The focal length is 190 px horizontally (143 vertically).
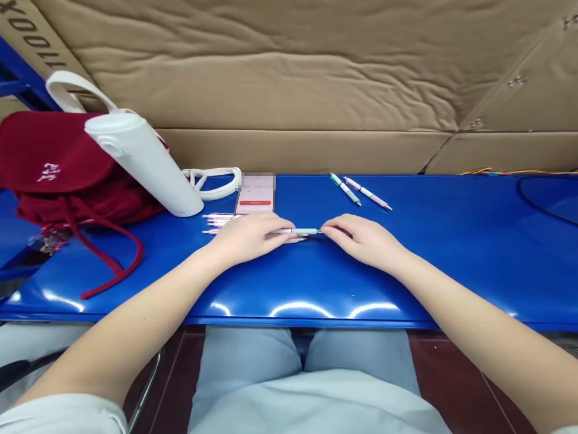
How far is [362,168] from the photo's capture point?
1.565 ft

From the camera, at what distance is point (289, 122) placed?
368mm

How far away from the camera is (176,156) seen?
16.44 inches

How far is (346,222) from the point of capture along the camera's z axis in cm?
27.6

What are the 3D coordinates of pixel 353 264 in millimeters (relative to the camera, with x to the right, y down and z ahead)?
(97, 95, 292)

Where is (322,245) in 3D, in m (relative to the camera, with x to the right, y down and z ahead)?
(0.055, 0.063, 0.313)

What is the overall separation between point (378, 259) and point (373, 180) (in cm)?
31.7

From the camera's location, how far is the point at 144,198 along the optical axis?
333mm

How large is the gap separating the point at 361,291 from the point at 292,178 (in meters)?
0.34

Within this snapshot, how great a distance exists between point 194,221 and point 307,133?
1.065 ft

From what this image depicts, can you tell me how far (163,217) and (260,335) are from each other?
0.34 meters

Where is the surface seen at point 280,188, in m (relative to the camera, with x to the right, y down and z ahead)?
(-0.021, -0.085, 0.436)

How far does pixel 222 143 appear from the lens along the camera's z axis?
39.6 cm

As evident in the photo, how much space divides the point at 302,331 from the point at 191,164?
68.9 cm

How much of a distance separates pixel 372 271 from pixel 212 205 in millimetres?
336

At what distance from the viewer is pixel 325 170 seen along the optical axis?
0.48m

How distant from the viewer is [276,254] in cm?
29.6

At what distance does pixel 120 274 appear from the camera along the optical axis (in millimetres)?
280
